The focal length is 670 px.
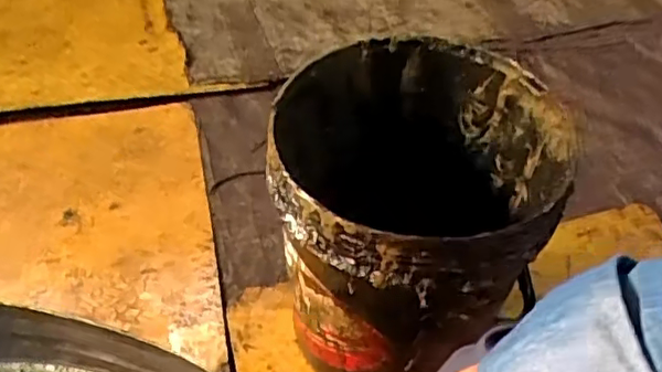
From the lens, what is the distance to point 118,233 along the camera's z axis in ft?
3.136

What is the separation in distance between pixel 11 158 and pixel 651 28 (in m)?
1.112

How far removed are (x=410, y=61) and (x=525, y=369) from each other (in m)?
0.475

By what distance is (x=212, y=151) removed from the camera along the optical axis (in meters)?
1.051

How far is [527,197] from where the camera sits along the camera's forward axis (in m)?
0.726

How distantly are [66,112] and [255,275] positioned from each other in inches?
18.05

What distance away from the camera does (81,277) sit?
0.918 m

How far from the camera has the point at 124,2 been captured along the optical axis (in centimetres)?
133.7

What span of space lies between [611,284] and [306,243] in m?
0.358

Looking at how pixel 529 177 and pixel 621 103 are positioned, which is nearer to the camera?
pixel 529 177

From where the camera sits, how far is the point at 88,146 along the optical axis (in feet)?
3.488

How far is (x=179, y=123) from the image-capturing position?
3.560ft

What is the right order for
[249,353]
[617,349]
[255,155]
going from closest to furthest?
[617,349] < [249,353] < [255,155]

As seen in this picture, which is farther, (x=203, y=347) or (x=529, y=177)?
(x=203, y=347)

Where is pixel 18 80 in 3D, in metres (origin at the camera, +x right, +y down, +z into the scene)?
(-0.571, -0.193, 1.197)

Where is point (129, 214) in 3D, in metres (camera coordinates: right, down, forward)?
(-0.297, 0.042, 0.972)

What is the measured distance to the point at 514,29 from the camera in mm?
1150

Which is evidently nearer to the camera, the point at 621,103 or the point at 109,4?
the point at 621,103

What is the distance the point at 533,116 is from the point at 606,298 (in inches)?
17.40

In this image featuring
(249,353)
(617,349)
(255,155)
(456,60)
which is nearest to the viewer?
(617,349)

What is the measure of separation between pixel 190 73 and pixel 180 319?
48.4 cm

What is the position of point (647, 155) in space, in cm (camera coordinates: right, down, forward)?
(48.6, -4.7, 105.2)

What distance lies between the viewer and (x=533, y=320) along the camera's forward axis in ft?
1.002
